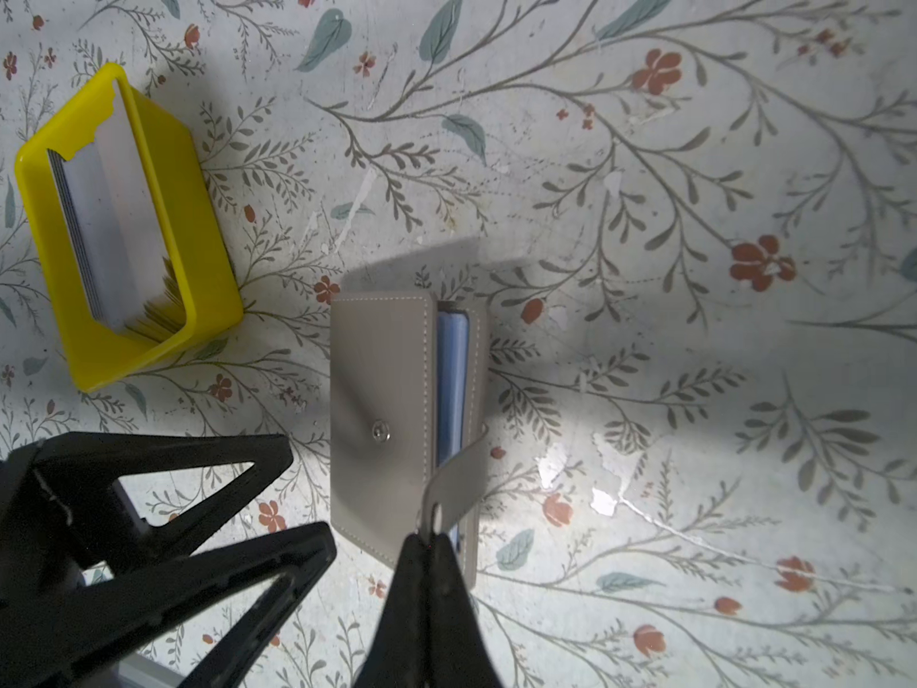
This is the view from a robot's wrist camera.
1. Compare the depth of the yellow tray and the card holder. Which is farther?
the yellow tray
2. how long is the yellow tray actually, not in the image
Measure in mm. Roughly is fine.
I'd say 134 millimetres.
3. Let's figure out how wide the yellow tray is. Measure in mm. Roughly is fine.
About 95 millimetres.
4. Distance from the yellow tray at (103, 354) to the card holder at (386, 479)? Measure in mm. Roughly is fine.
Roughly 169 millimetres in a straight line.
